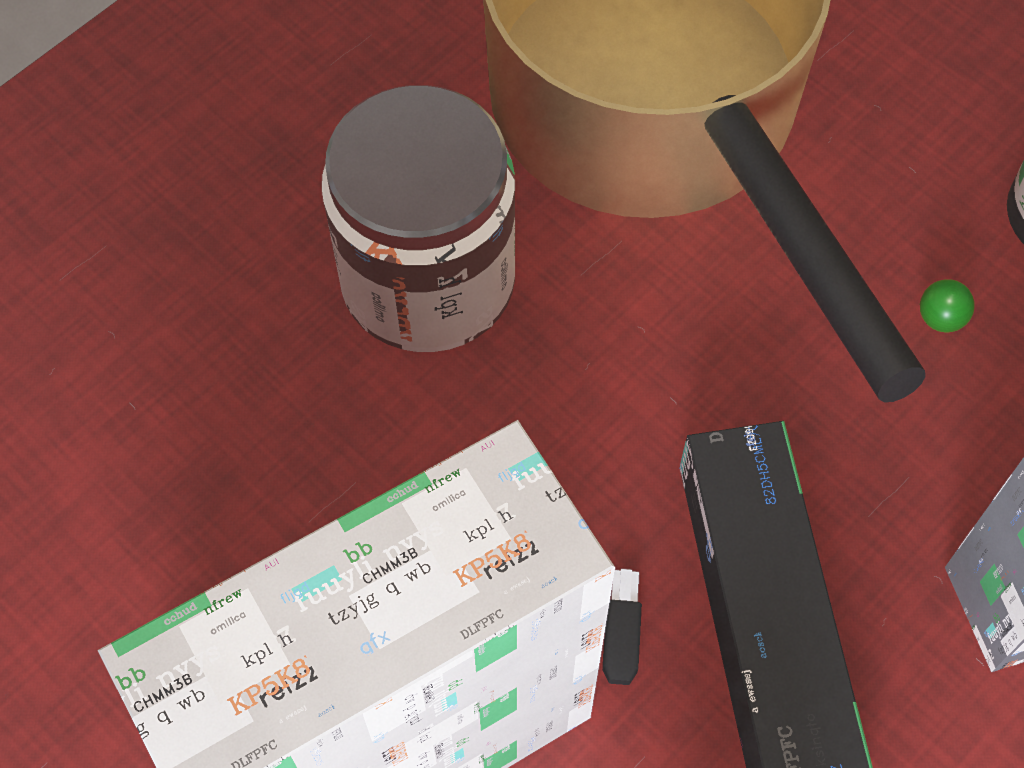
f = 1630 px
What depth would a depth sensor at the camera report for the plug near (x=622, y=629)?
731 mm

How far are pixel (x=860, y=321) and the plug near (x=622, y=629) from each other?
175 mm

Distance of the jar near (x=421, y=217) from the lens?
708 mm

